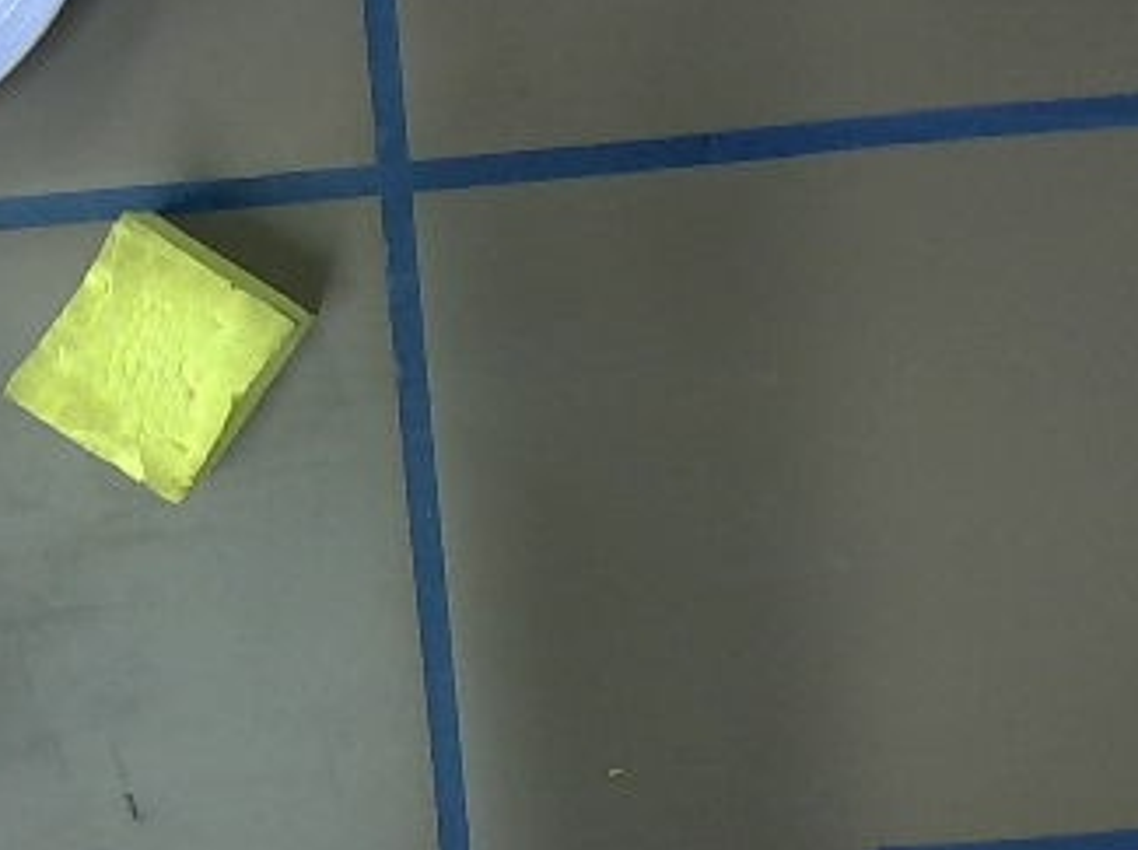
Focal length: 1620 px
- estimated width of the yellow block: 5.6 centimeters
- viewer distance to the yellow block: 44.5 centimeters
